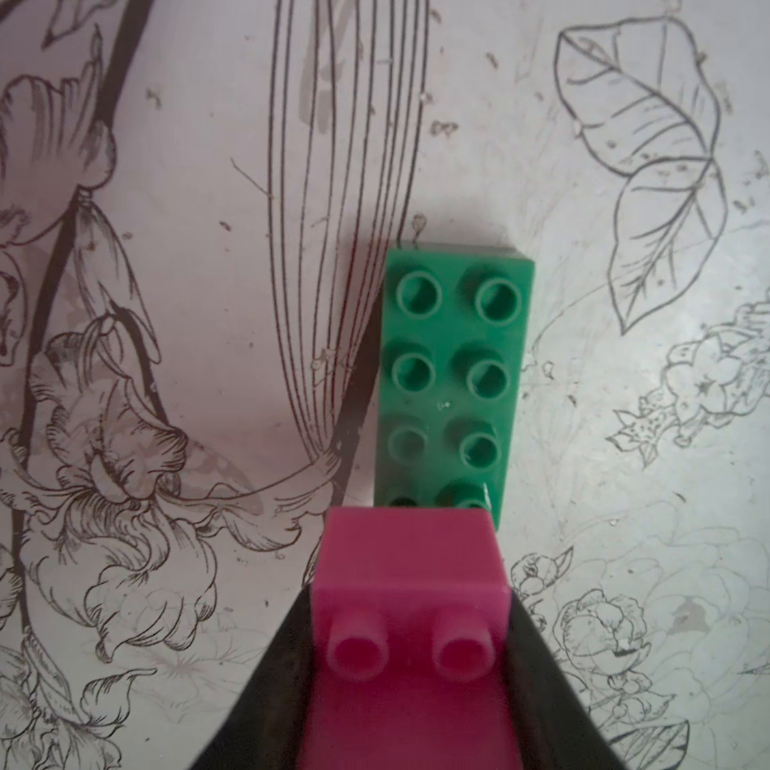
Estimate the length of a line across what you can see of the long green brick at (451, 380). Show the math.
Actual size ≈ 3.0 cm
Endpoints: (380, 371), (518, 390)
Size in pixels = √((518 - 380)² + (390 - 371)²) = 139 px
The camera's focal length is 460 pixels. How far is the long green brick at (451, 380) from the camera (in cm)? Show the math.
Depth = focal length × actual size / size in pixels = 460 × 3.0 / 139 = 9.9 cm
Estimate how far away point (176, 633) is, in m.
0.155
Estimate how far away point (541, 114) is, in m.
0.105
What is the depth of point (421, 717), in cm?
6.8
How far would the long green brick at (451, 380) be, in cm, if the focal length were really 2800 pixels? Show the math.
Depth = focal length × actual size / size in pixels = 2800 × 3.0 / 139 = 60.4 cm
